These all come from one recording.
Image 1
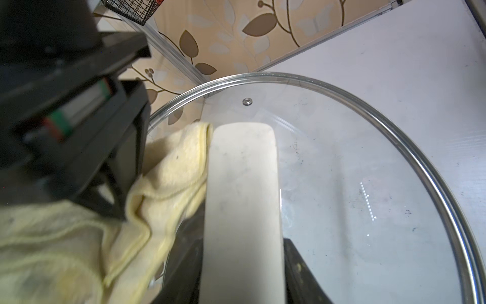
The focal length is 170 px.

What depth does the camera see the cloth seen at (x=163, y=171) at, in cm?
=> 11.2
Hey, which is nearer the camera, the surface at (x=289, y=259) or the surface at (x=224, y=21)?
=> surface at (x=289, y=259)
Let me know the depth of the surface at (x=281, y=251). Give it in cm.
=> 7.2
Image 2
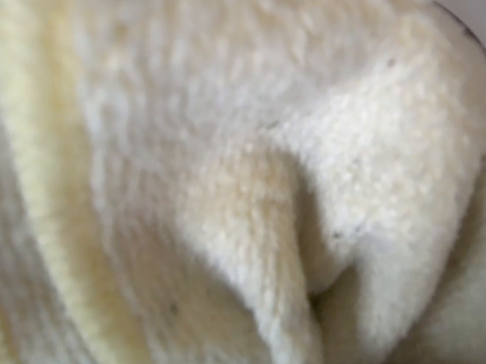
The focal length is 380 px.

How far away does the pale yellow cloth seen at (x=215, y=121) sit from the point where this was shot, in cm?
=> 5.6
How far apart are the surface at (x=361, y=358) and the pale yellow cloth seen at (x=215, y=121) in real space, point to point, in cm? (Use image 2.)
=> 5.9
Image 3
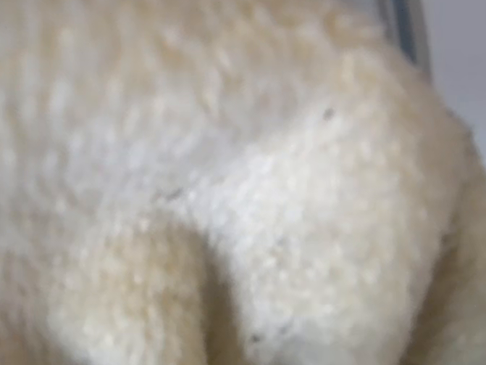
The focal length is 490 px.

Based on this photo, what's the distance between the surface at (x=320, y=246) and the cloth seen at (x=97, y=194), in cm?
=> 2.8
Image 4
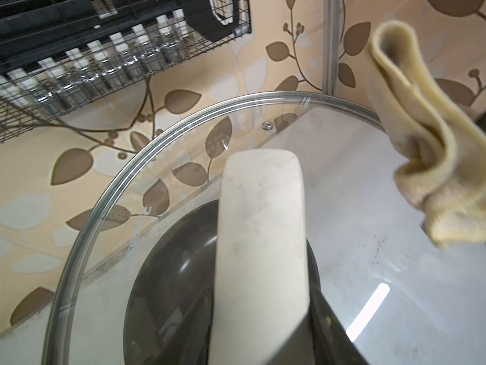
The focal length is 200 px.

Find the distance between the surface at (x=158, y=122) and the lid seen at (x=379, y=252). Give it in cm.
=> 51.7
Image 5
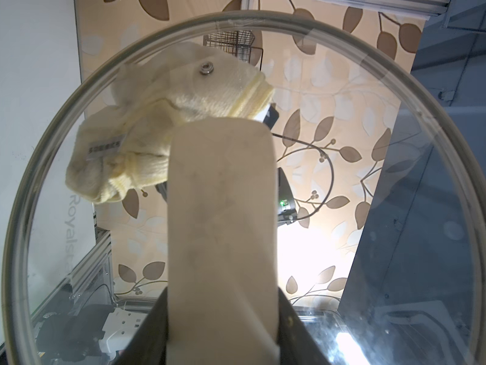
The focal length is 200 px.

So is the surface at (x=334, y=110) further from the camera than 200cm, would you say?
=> No.
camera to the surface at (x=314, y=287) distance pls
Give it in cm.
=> 85.3
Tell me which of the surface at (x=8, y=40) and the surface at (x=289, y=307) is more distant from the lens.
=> surface at (x=8, y=40)
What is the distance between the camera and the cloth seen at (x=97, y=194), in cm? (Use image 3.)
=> 5.5
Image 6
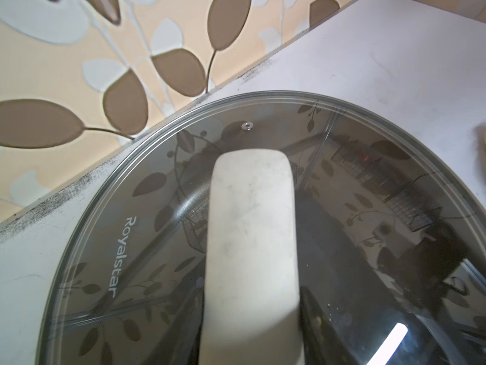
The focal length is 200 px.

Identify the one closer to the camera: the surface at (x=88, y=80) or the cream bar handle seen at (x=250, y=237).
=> cream bar handle seen at (x=250, y=237)
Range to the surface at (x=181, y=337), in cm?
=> 6.6
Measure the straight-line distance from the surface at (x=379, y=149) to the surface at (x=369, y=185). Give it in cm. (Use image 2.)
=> 0.7
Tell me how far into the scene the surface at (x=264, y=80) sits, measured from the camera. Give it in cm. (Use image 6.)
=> 36.8
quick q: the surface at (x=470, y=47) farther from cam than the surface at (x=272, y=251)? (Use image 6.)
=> Yes.
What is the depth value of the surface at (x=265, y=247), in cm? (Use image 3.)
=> 6.3
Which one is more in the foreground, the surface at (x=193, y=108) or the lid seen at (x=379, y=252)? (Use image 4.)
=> lid seen at (x=379, y=252)
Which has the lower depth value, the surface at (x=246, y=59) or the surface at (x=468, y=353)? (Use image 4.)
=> surface at (x=468, y=353)
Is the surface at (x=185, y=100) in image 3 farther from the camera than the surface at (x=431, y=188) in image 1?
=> No.
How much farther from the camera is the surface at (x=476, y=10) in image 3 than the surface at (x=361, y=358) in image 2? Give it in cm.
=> 31.3
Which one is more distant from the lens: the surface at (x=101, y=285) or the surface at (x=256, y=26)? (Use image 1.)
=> surface at (x=256, y=26)
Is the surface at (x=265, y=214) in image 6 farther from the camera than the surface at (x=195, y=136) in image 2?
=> Yes.
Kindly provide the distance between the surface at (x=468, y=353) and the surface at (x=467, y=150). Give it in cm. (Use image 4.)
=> 34.1
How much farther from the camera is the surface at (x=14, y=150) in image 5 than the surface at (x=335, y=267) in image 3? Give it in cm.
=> 25.1
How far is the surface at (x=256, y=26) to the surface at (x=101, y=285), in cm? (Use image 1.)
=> 63.5
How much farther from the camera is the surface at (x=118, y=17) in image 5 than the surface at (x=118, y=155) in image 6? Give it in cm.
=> 18.1
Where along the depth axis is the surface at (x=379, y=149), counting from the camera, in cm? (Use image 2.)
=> 5.7
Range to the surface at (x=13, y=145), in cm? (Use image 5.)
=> 31.1
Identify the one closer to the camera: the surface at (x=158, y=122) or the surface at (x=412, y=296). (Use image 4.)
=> surface at (x=412, y=296)
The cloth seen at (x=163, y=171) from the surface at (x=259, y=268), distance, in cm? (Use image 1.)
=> 8.0
